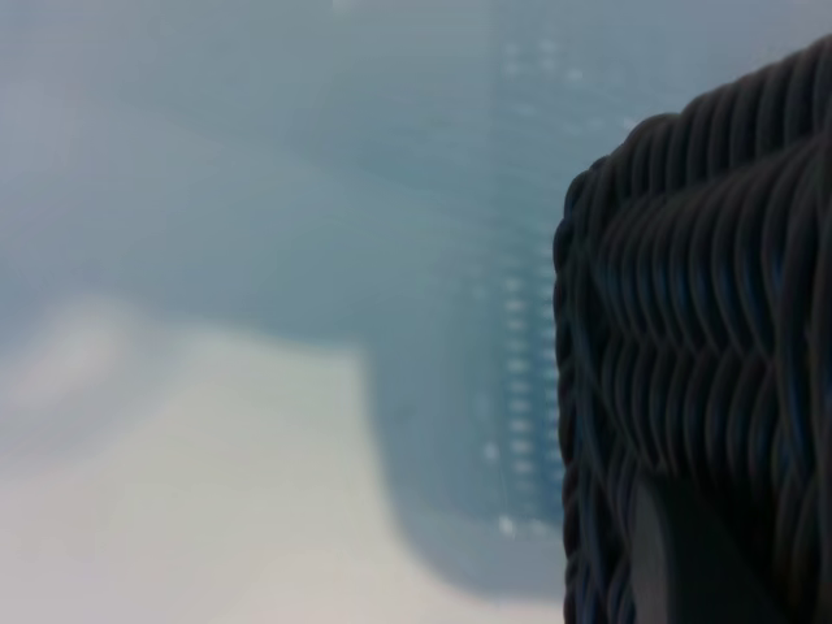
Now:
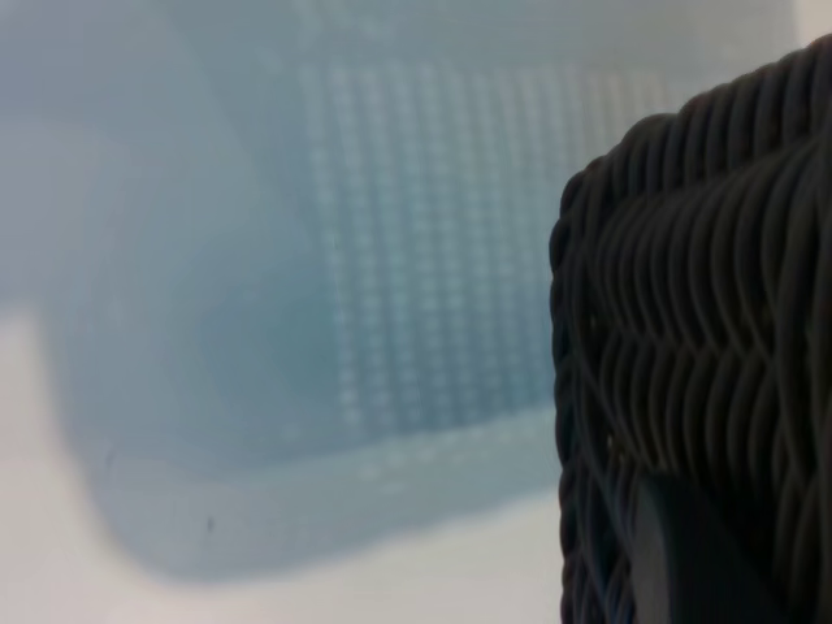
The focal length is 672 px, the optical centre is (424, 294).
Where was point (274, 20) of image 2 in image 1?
out of view
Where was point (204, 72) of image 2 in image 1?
out of view
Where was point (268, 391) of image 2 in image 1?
[477, 202]
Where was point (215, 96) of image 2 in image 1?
out of view
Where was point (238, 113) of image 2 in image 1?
out of view
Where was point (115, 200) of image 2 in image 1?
out of view
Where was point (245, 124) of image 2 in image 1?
out of view
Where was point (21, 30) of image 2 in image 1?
out of view
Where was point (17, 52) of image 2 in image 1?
out of view
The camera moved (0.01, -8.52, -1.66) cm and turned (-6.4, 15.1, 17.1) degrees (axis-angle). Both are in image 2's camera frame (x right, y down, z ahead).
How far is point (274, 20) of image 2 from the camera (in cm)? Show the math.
Match in image 1: out of view, so can't triangulate
Depth by eye ≈ 24.6 cm
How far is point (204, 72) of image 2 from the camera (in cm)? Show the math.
Match in image 1: out of view, so can't triangulate
Depth by eye ≈ 23.2 cm
